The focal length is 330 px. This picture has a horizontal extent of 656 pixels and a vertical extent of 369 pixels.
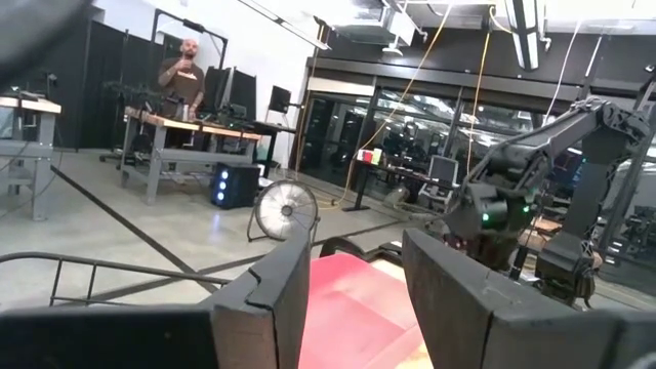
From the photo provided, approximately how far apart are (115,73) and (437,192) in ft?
15.677

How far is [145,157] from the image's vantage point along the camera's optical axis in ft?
11.317

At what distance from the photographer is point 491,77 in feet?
15.842

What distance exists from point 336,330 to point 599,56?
5.484m

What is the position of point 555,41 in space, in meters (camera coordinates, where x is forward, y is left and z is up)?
(4.478, -3.067, 1.999)

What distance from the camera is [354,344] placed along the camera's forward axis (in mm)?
451

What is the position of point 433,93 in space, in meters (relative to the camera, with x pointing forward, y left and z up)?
(5.159, -1.602, 1.468)

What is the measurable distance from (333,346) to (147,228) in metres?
2.729

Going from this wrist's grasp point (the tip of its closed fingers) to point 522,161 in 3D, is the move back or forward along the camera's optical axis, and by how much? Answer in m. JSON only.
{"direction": "forward", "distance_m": 0.368}

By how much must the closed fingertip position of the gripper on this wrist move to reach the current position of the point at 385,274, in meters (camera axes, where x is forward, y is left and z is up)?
(0.439, -0.082, -0.123)

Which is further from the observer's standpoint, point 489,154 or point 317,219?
point 317,219

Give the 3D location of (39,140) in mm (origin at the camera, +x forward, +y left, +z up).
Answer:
(2231, 1975, 320)

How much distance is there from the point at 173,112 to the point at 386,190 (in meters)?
3.470

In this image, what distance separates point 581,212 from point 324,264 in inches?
19.22

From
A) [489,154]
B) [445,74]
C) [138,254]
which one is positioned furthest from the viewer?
[445,74]

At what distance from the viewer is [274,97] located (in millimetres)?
4463

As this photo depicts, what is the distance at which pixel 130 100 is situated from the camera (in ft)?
11.545

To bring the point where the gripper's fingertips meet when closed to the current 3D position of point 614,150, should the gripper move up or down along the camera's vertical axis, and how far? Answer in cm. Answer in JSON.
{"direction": "up", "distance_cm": 8.5}

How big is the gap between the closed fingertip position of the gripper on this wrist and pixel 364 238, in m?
3.853

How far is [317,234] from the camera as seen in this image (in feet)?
12.031

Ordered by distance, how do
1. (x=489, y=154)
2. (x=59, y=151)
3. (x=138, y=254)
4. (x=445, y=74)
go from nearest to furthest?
(x=489, y=154) < (x=138, y=254) < (x=59, y=151) < (x=445, y=74)

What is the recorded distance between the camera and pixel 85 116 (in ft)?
13.354

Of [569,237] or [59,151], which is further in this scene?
[59,151]

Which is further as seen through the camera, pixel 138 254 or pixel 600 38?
pixel 600 38

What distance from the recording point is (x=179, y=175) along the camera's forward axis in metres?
3.652

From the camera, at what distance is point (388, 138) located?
542.8 cm

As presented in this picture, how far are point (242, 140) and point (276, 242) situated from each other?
147.2cm
